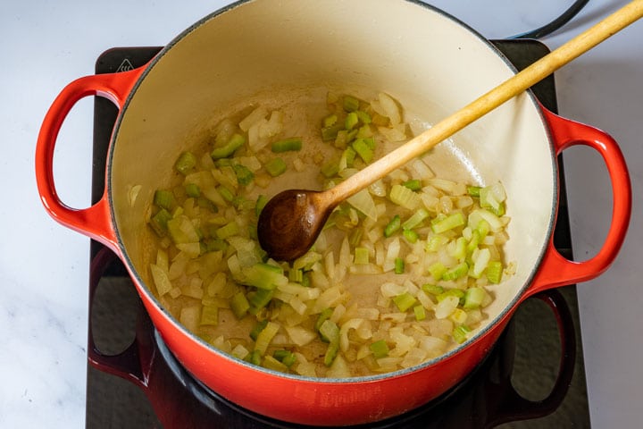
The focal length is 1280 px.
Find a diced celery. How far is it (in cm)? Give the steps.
Position in the image: (263, 276)
Edge pixels: (243, 273), (287, 278)
Apparent size = √((287 - 243)² + (278 - 273)²) = 44 px
Physical size ≈ 2.8 cm
Distance from the camera = focal length · physical size / apparent size = 1280 · 2.8 / 44 = 81.5 cm
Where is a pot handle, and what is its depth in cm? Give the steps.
Position in the image: (621, 207)
Edge pixels: (578, 281), (597, 129)
Apparent size = √((597 - 578)² + (281 - 129)²) = 153 px
Physical size ≈ 8.6 cm
Distance from the camera = focal length · physical size / apparent size = 1280 · 8.6 / 153 = 71.9 cm
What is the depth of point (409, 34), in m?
0.829
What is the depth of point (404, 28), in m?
0.826
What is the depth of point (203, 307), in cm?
81.1
